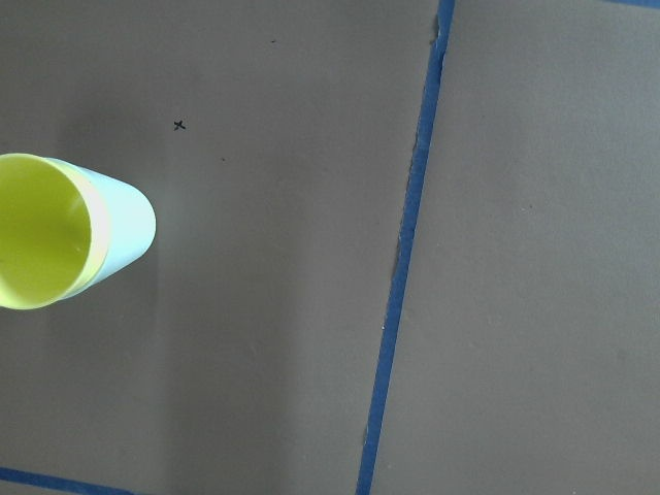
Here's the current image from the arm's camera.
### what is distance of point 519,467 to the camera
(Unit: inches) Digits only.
13.2

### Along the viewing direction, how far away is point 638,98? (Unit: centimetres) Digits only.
30.8

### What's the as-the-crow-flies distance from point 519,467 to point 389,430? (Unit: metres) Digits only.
0.096

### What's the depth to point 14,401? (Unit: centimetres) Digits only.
33.2

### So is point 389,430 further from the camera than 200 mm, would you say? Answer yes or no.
yes

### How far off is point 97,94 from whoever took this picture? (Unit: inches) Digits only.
12.1

